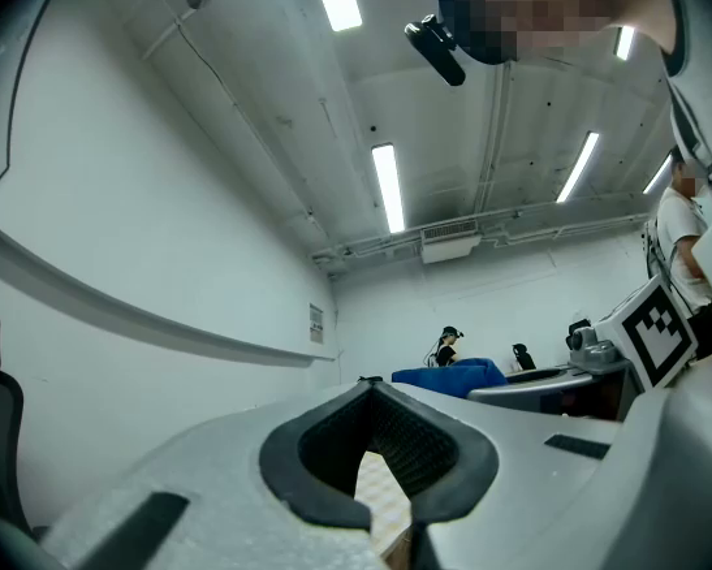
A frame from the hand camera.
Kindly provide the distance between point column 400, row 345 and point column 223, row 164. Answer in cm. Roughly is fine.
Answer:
approx 317 centimeters
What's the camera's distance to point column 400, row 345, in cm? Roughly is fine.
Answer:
About 292 centimeters.
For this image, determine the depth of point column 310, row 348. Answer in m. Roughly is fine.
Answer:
It's 2.42 meters away.
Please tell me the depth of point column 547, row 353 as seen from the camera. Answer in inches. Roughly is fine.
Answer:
Somewhere near 85 inches.
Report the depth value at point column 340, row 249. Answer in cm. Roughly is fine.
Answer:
Somewhere near 292 centimeters.
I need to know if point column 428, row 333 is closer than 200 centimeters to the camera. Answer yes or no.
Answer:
no
